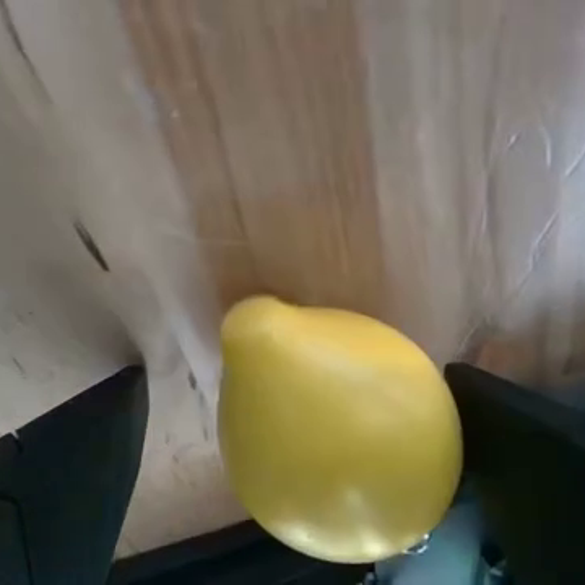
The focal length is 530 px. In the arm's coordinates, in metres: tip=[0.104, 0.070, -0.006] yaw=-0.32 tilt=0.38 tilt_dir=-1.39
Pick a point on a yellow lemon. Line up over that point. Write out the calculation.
Yellow lemon: pixel (338, 431)
Going straight down, the gripper lands at: (307, 383)
Error right in the image ≈ -0.001 m
Error up in the image ≈ 0.012 m (as if seen from straight overhead; perspective puts the point's pixel below the landing spot)
Image right, in the arm's axes = (cos(yaw), sin(yaw)) = (cos(-0.32), sin(-0.32)) = (0.949, -0.315)
Image up, in the arm's axes = (-sin(yaw), cos(yaw)) = (0.315, 0.949)
Move = error right * image right + error up * image up = -0.001 * (0.949, -0.315) + 0.012 * (0.315, 0.949) = (0.003, 0.012) m
New position = tip + move = (0.104, 0.070) + (0.003, 0.012) = (0.107, 0.082) m
Length of the move = sqrt(0.003^2 + 0.012^2) = 0.012 m
Lined up before the move (within 0.02 m)? 0.012 < 0.02, so yes
